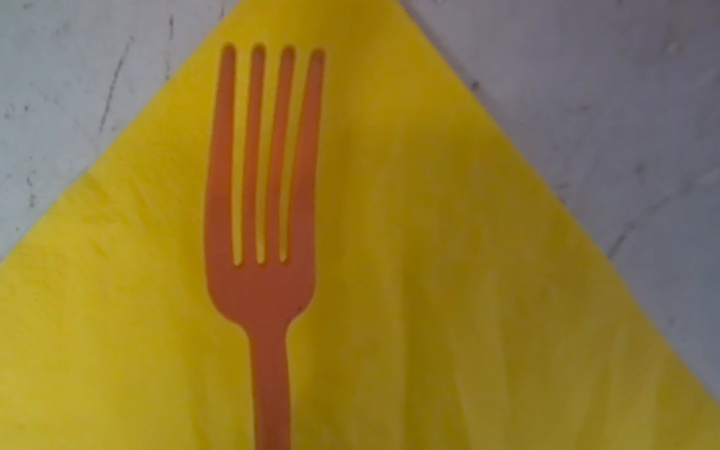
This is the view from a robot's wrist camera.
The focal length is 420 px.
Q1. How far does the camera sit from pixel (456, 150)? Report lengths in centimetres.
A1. roughly 10.0 cm

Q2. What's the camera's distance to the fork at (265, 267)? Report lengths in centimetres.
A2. roughly 8.2 cm

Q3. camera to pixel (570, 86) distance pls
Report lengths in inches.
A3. roughly 4.1 in

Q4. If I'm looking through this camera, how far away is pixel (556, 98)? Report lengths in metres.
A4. roughly 0.104 m

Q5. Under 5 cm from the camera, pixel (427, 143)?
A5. no

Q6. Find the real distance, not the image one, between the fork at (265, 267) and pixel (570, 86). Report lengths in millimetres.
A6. roughly 75 mm

